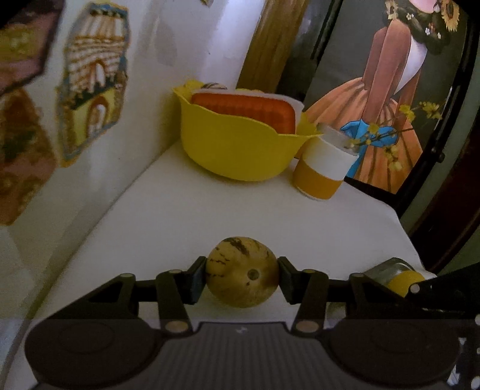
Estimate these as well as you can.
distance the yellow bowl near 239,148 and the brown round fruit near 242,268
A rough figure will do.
They're about 0.16 meters apart.
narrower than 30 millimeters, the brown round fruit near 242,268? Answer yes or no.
no
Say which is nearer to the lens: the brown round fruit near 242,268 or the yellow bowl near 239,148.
The brown round fruit, by the look of it.
